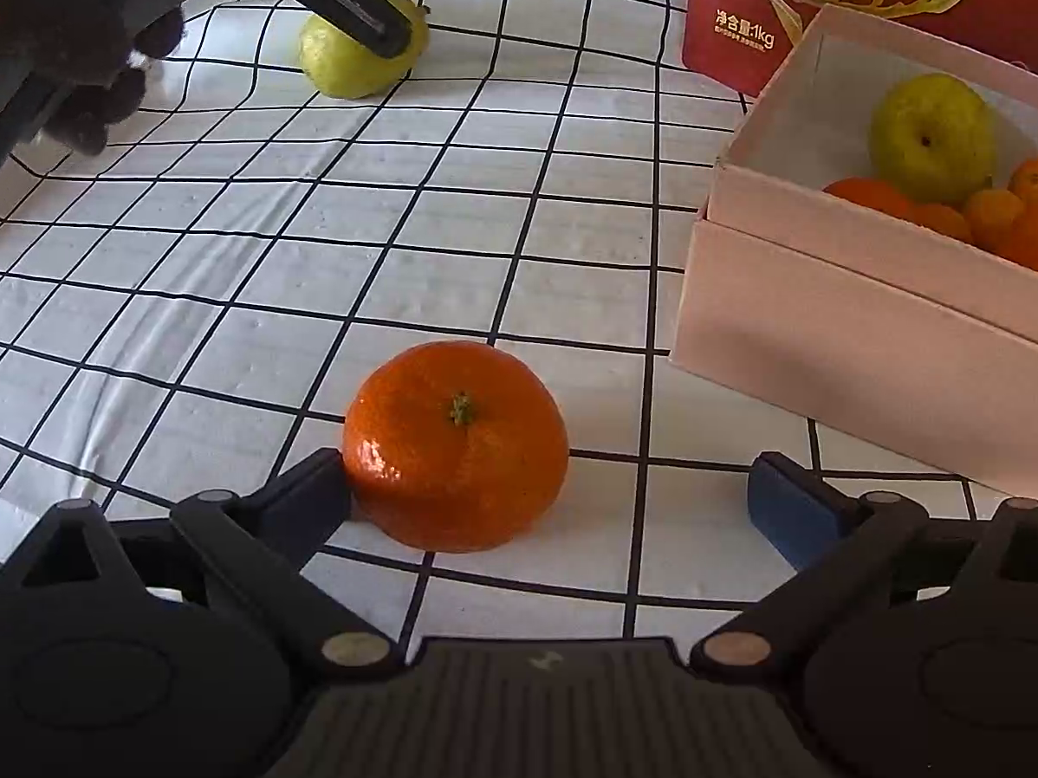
camera-to-pink box @ (898, 334) distance (centimeters) ... 14.0
the mandarin @ (455, 444)_width (centimeters) ... 4.3
